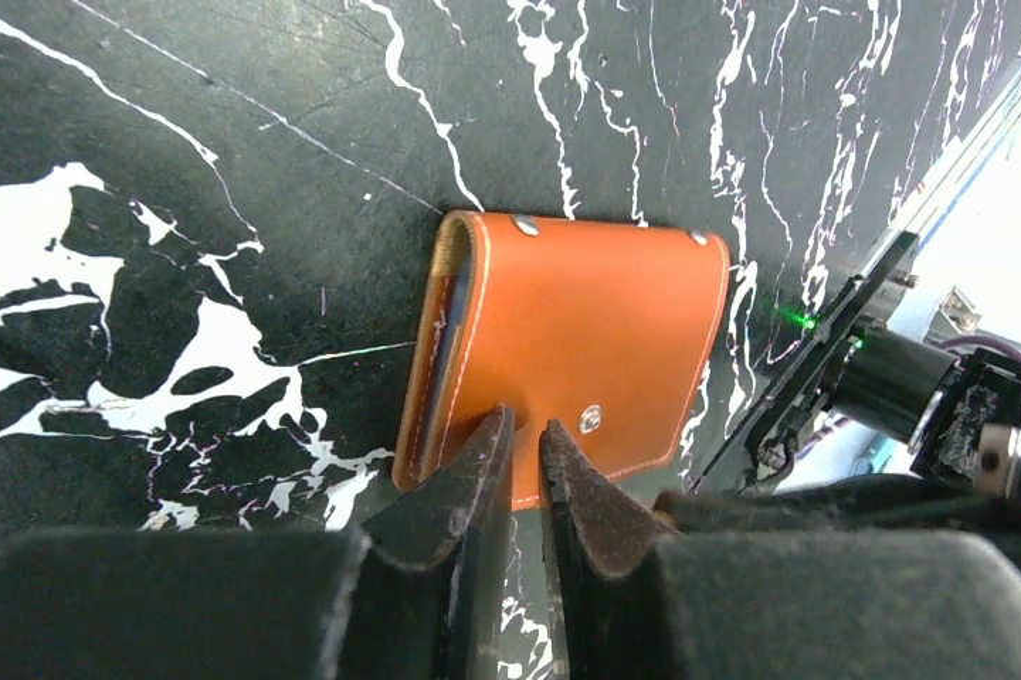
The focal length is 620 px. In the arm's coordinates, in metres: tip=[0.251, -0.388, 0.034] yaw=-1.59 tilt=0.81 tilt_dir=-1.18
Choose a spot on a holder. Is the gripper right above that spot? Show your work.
Holder: pixel (579, 319)
Spot straight below the gripper: (512, 412)
Offset right in the picture ≈ 0.023 m
Offset up in the picture ≈ 0.018 m
Picture right, in the arm's axes = (cos(yaw), sin(yaw)) = (cos(-1.59), sin(-1.59)) = (-0.019, -1.000)
Picture up, in the arm's axes = (-sin(yaw), cos(yaw)) = (1.000, -0.019)
Move = offset right × picture right + offset up × picture up = 0.023 × (-0.019, -1.000) + 0.018 × (1.000, -0.019) = (0.018, -0.023) m
Target = tip + move = (0.251, -0.388) + (0.018, -0.023) = (0.269, -0.411) m
Distance to move = √(0.018² + (-0.023)²) = 0.029 m
Lined up (within 0.02 m)? 0.029 ≥ 0.02, so no
